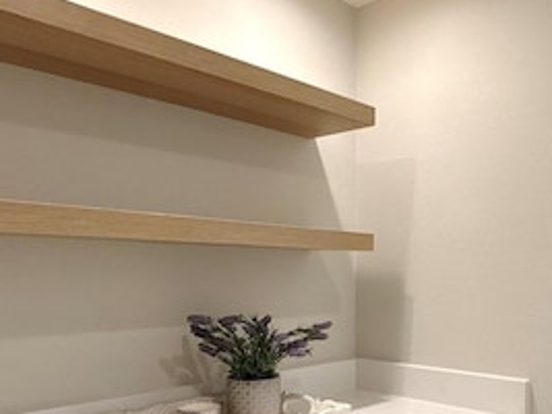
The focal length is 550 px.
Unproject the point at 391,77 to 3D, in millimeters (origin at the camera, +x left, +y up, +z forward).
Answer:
(-391, 403, 1864)

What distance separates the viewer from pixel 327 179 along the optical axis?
1848 mm

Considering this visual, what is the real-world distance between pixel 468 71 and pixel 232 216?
0.80 m

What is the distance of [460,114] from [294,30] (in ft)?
1.88

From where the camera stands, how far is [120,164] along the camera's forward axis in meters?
1.43

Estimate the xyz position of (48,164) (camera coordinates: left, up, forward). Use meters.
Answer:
(0.48, 0.07, 1.33)

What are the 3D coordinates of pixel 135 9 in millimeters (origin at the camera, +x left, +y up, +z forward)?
(315, 449, 1513)

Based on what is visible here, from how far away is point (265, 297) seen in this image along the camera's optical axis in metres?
1.63

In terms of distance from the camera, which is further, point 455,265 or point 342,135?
point 342,135

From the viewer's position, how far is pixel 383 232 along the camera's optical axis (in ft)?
5.93

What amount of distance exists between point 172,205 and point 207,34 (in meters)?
0.48

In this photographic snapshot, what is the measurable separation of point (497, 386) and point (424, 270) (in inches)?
16.7

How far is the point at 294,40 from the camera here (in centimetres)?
183

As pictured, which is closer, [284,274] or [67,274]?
[67,274]

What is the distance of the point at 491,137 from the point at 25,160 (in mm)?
1156

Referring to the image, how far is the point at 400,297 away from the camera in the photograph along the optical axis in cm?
173

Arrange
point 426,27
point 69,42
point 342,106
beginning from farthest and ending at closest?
1. point 426,27
2. point 342,106
3. point 69,42

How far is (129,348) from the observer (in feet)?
4.47

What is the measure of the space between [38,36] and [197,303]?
67cm

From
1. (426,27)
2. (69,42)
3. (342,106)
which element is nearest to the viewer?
(69,42)

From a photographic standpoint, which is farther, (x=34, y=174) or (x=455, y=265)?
(x=455, y=265)

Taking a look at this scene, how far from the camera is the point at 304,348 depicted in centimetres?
149

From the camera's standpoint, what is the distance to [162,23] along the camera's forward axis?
1.55 metres
